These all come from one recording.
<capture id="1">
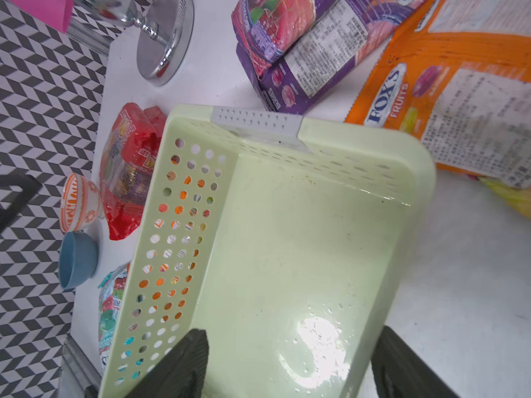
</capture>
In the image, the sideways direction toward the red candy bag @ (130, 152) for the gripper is left.
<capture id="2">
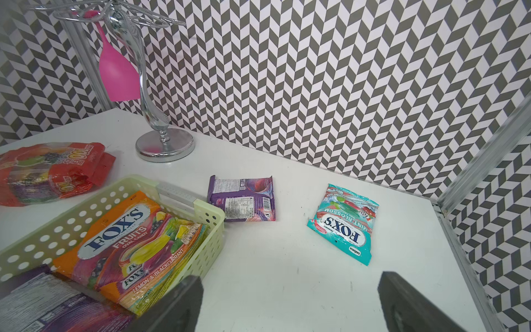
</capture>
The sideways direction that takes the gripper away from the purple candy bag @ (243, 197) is right.
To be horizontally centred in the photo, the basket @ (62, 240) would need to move right.
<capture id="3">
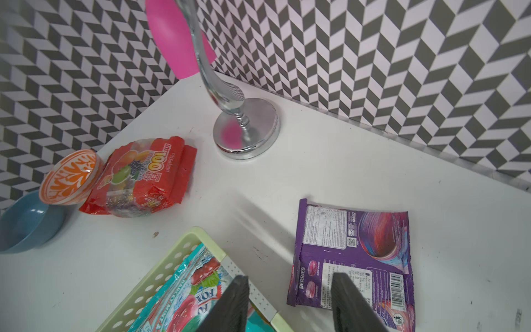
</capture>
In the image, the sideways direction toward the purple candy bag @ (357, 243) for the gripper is right.
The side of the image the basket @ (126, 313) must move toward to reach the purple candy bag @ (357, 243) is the right.
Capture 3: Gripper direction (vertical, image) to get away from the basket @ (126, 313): up.
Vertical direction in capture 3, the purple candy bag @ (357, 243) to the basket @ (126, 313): down.
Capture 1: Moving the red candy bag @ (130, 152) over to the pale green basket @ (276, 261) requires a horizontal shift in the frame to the right.
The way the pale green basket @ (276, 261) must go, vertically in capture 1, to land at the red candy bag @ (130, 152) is up.
